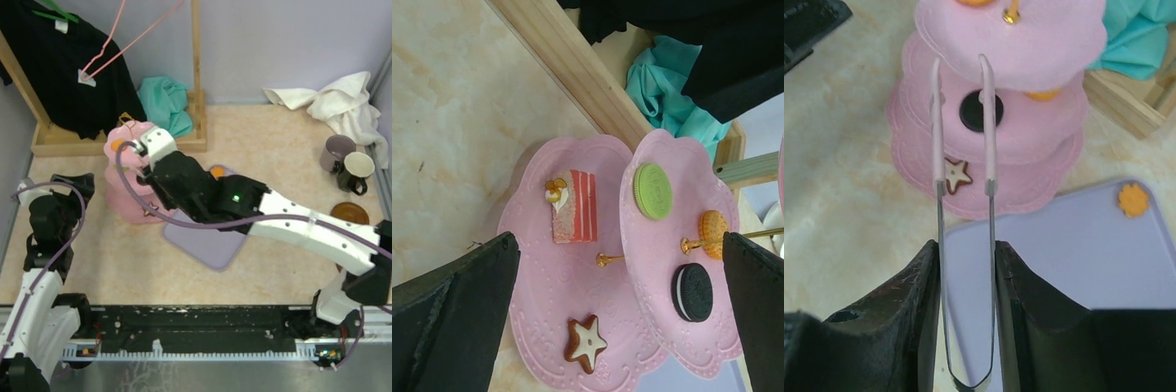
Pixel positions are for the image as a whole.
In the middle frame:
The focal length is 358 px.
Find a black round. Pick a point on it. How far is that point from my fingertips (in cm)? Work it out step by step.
Where the fingertips would meet: pixel (619, 240), depth ≈ 14.9 cm
Black round: pixel (693, 292), depth ≈ 28.2 cm
Ahead = object depth − fingertip depth = 28.2 − 14.9 = 13.3 cm
Right of the fingertips ≈ 5.8 cm
Down from the fingertips ≈ 5.9 cm
Distance = √(ahead² + right² + down²) = √(13.3² + 5.8² + 5.9²) = 15.7 cm
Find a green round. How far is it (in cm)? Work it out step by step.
Pixel: (653, 191)
Edge pixels: (653, 164), (653, 219)
Span in pixels = 219 − 164 = 55 px
Physical span ≈ 4.3 cm
Distance = focal length × physical span / span in pixels = 358 × 4.3 / 55 = 28.0 cm
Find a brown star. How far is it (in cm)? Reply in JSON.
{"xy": [586, 342], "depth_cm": 31.9}
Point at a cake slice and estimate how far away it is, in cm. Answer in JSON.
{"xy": [573, 206], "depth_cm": 31.7}
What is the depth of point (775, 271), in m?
0.100
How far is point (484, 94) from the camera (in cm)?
30.7
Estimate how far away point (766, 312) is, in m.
0.105
